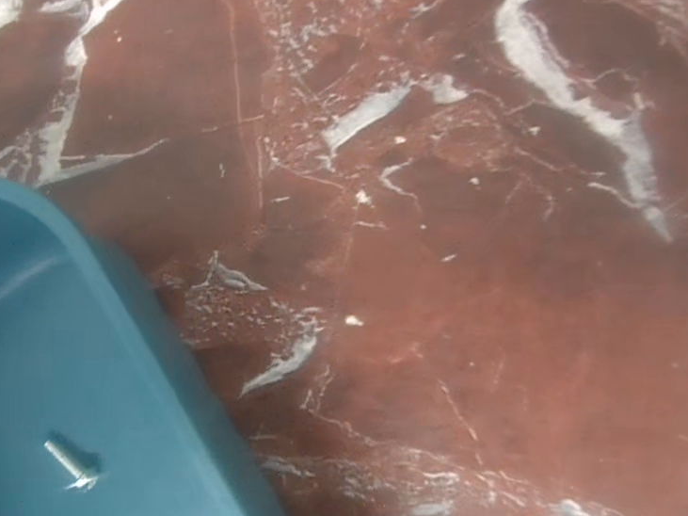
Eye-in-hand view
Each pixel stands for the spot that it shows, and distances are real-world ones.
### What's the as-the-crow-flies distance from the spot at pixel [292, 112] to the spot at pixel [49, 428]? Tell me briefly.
Estimated: 145 mm.

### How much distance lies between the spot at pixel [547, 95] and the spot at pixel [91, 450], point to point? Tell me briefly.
Looks like 199 mm.

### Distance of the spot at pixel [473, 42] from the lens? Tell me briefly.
Close to 225 mm.

